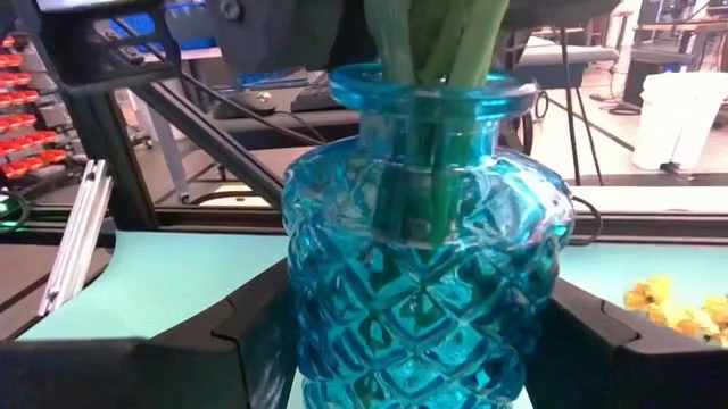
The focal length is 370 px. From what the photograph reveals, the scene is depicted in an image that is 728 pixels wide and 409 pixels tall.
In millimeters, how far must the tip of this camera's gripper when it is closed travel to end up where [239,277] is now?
255

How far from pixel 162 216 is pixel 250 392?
0.422 meters

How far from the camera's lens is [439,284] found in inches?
2.60

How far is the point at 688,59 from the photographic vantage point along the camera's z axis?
3.170 meters

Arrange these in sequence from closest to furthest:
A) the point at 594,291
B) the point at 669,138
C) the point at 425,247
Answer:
the point at 425,247 → the point at 594,291 → the point at 669,138

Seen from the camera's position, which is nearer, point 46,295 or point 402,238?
point 402,238

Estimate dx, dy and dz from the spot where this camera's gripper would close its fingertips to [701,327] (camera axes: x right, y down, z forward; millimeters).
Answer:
(189, 56, 111)

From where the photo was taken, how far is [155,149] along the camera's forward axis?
3.044 meters

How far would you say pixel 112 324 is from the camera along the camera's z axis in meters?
0.295

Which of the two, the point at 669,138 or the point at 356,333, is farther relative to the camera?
the point at 669,138

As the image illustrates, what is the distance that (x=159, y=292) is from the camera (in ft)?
1.048

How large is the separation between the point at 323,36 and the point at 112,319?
1.016ft

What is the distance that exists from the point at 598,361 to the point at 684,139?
3.112 m

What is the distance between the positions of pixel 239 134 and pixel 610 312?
0.656 metres

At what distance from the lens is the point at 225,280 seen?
32.5cm

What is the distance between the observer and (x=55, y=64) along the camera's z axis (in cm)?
11.3

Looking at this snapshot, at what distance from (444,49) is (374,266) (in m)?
0.040

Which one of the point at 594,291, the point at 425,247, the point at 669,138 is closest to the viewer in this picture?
the point at 425,247

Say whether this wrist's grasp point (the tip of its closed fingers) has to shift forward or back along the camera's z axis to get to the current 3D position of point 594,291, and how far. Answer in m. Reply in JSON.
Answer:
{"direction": "forward", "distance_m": 0.173}

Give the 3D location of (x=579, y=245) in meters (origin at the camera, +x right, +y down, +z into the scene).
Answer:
(0.186, 0.037, 0.327)

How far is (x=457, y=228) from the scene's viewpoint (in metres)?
0.066

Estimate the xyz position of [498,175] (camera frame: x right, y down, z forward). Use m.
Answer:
(0.024, -0.005, 0.070)

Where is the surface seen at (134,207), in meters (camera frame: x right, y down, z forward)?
(-0.244, 0.003, 0.379)

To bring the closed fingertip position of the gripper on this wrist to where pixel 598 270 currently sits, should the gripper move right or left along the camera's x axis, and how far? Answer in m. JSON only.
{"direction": "right", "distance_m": 0.177}

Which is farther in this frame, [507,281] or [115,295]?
[115,295]

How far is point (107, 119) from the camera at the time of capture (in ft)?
1.123

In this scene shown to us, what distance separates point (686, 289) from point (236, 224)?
41.6cm
